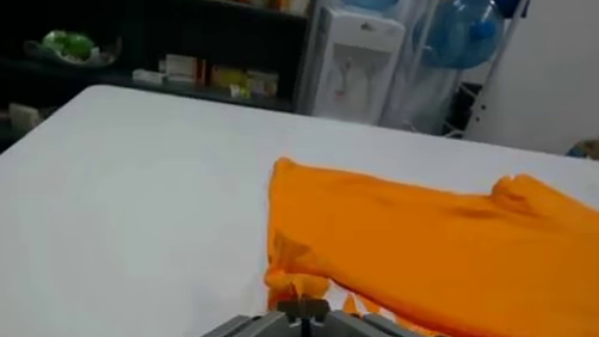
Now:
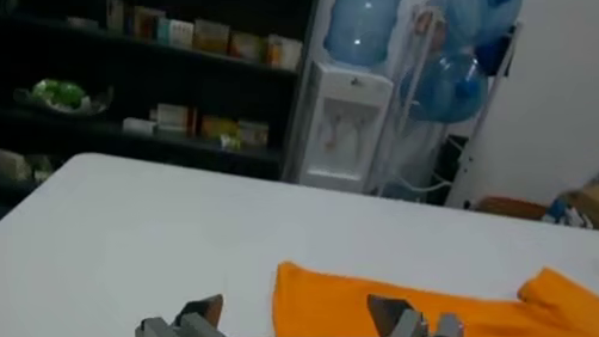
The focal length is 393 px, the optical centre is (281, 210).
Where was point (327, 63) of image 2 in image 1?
[337, 8]
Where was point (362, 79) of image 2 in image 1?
[372, 23]
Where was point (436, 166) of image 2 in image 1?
[448, 115]
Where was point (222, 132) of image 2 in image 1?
[231, 82]
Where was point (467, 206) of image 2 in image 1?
hidden
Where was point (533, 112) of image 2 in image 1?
[552, 58]
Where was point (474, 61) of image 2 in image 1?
[490, 2]
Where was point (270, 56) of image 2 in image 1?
[278, 1]
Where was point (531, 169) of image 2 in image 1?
[547, 118]
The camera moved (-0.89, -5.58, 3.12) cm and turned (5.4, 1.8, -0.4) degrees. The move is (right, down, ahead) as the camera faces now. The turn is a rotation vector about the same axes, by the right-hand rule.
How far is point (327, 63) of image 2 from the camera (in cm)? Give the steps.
Same point in image 1: (337, 8)
Lens distortion: small
Corrected for the turn = (337, 8) rotated by (-5.4, -1.8, 0.4) degrees = (324, 54)
Disparity in y = 54 - 63 = -9 px, too small to triangulate
Depth by eye: about 162.7 cm
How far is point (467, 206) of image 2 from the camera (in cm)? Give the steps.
Same point in image 1: hidden, so can't triangulate
Depth by eye: about 200.2 cm
